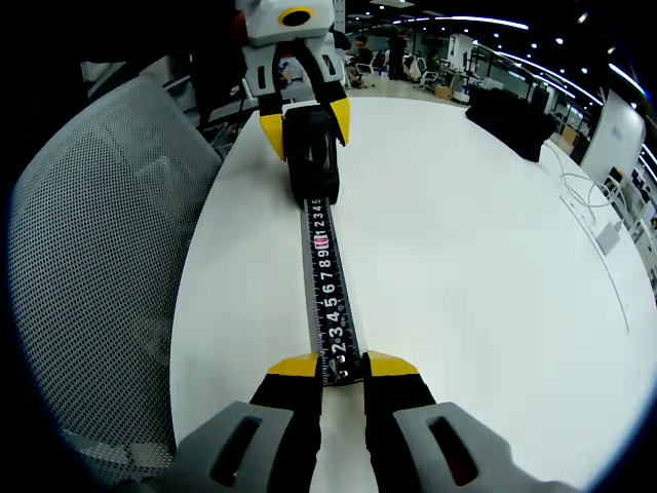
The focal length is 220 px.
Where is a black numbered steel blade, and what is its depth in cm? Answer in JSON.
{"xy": [339, 349], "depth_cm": 11.9}
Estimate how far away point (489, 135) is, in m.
0.36
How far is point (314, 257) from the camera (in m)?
0.16
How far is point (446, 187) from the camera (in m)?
0.22
